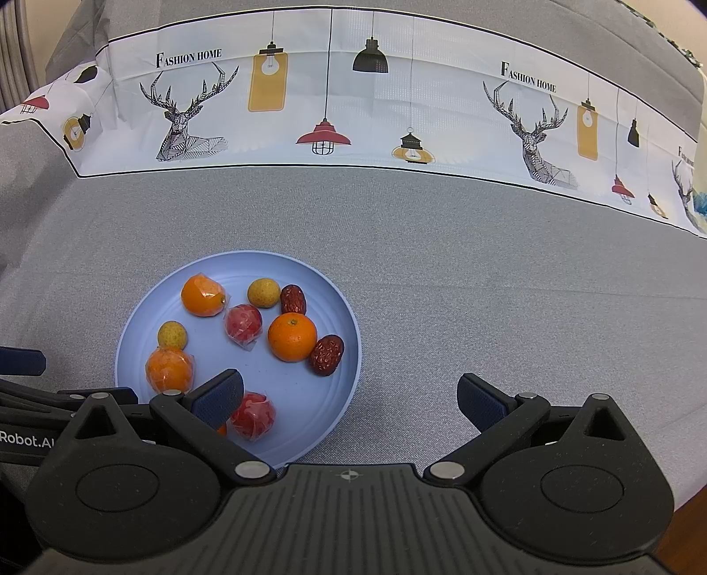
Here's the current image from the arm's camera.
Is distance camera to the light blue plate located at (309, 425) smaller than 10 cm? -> no
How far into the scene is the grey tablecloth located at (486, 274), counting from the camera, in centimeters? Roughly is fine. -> The grey tablecloth located at (486, 274) sits about 33 cm away.
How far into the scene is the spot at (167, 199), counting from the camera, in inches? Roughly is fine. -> The spot at (167, 199) sits about 15 in away.
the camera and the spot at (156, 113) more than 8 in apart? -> yes
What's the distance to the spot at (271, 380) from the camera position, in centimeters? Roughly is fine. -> I'd say 24 cm.
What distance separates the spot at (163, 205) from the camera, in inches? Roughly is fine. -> I'd say 14 in.
